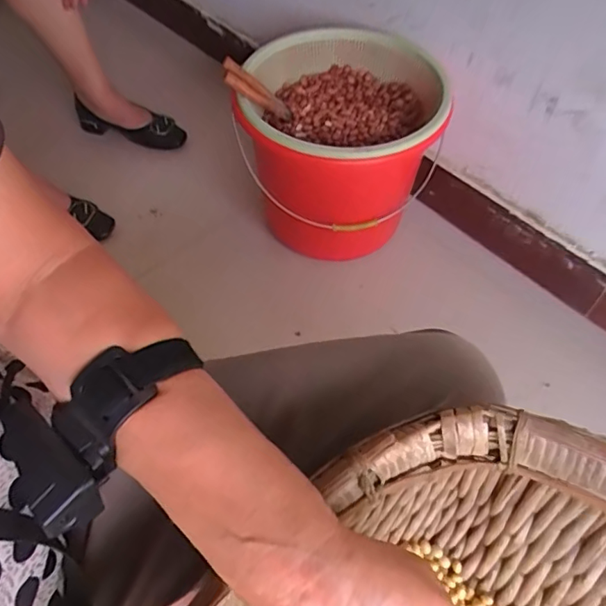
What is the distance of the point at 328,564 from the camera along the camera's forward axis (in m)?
0.242

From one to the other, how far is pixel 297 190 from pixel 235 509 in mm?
600

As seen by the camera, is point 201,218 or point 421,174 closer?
point 421,174

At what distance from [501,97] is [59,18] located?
0.812 metres

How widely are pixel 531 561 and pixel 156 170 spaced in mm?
1241

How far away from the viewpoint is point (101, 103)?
112.0 centimetres

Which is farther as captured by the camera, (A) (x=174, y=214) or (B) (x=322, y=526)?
(A) (x=174, y=214)

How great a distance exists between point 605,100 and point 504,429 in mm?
554

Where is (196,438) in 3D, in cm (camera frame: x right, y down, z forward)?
(-5.2, 6.6, 26.7)

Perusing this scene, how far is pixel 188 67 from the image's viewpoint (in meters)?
1.343

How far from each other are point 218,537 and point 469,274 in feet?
2.976

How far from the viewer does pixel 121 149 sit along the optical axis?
131.2cm

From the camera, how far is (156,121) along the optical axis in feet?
3.865

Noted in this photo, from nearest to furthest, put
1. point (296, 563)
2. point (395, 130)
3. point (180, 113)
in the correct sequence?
1. point (296, 563)
2. point (395, 130)
3. point (180, 113)

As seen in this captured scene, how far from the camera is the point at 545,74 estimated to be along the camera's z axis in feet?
2.378

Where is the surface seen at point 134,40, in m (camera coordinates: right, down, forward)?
(-0.433, -0.673, 1.391)

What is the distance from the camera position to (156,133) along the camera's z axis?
1169mm

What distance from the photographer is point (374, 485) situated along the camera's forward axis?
1.003 feet

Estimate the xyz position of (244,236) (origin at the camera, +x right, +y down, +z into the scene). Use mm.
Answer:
(-142, -163, 1327)

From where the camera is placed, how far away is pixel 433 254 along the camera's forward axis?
1.111 meters

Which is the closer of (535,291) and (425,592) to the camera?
(425,592)

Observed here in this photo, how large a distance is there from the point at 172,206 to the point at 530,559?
120.1cm

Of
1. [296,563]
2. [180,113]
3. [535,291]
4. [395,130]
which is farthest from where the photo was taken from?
[180,113]
